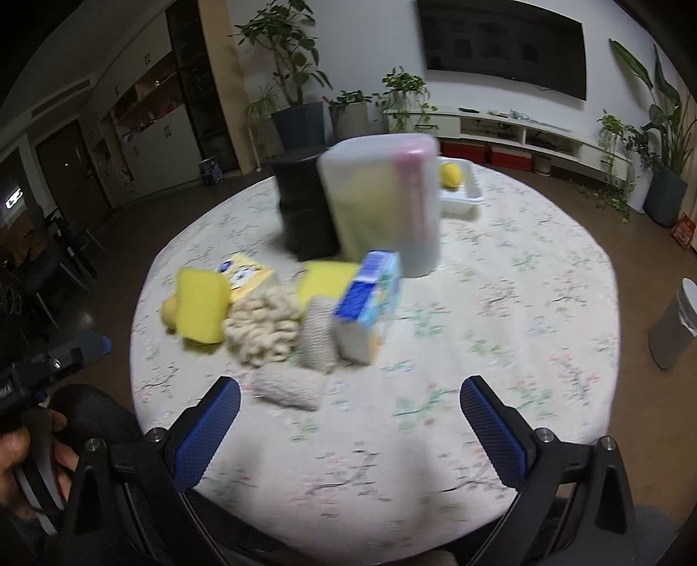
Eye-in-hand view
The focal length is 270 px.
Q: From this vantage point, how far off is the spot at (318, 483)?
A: About 14.0 cm from the camera.
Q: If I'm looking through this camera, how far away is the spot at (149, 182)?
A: The camera is 259.3 cm from the spot at (149, 182).
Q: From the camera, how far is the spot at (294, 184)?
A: 25.1 cm from the camera.
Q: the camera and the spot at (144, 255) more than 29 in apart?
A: Yes
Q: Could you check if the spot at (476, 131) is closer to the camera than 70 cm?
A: No
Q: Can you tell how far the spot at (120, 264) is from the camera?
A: About 157.7 cm from the camera.
